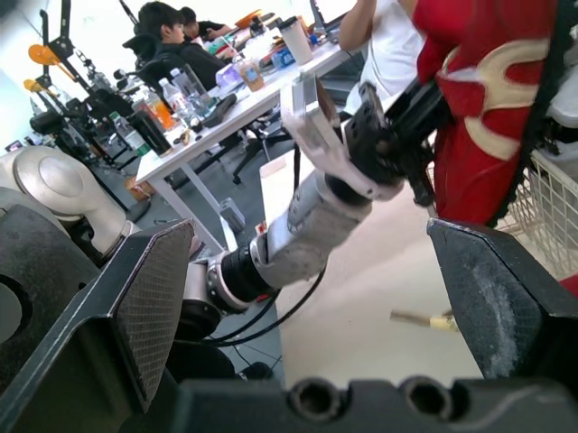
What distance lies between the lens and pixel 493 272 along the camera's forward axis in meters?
0.07

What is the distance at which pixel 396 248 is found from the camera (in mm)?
398

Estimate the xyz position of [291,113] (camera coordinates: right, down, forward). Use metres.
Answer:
(0.002, -0.065, 0.222)

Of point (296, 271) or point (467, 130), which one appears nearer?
point (467, 130)

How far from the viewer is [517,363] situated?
2.56 inches

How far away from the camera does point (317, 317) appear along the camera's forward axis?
1.249 feet

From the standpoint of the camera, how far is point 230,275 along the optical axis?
0.37m

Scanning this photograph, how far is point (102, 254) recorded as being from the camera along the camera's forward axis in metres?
0.30

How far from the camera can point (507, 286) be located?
68mm

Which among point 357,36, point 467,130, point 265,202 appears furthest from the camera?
point 357,36

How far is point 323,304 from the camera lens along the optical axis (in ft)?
1.28

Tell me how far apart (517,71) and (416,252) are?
9.45 inches

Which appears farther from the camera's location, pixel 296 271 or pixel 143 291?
pixel 296 271

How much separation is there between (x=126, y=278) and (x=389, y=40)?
1.17 metres

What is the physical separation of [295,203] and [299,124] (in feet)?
0.34

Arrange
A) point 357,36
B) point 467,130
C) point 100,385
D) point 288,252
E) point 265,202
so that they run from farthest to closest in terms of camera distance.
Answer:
point 357,36 > point 265,202 > point 288,252 > point 467,130 > point 100,385

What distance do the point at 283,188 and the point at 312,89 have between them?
0.43 metres

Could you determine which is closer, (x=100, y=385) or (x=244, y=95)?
(x=100, y=385)

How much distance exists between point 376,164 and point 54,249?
22.8 cm

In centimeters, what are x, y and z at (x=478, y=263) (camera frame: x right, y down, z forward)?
(4.3, 1.1, 7.9)

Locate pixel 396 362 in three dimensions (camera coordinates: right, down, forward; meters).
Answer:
(0.094, 0.126, 0.303)

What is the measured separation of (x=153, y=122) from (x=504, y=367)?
4.782 ft

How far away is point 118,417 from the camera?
0.07 meters
